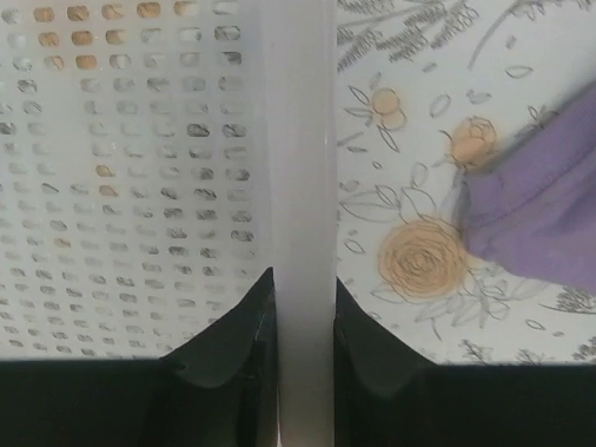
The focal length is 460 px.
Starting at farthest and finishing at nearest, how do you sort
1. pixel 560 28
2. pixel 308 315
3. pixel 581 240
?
1. pixel 581 240
2. pixel 560 28
3. pixel 308 315

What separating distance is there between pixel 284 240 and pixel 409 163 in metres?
0.10

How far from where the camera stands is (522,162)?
0.599 ft

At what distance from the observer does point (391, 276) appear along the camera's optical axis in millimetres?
212

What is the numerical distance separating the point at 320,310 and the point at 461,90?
0.377 feet

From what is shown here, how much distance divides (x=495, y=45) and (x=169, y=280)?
0.18m

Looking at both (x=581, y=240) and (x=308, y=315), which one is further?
(x=581, y=240)

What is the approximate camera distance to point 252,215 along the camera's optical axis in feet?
0.72

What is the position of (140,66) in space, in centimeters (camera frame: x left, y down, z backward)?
(7.0, -6.9, -20.5)

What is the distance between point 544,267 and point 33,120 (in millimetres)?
245

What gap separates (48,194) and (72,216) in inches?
0.63

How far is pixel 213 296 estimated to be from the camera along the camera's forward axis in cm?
23.9

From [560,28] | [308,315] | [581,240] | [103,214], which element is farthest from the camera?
[103,214]

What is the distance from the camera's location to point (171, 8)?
0.635 feet

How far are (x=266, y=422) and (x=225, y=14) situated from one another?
164 millimetres

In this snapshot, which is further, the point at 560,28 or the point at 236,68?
the point at 236,68

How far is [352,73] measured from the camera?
0.603 ft

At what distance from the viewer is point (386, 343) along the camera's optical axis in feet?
0.28

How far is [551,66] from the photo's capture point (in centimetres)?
16.8

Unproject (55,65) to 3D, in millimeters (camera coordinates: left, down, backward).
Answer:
(111, -72, -211)

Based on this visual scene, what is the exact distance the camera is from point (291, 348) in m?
0.11

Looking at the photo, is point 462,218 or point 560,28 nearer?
point 560,28

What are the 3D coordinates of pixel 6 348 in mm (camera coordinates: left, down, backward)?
(174, 75, -277)
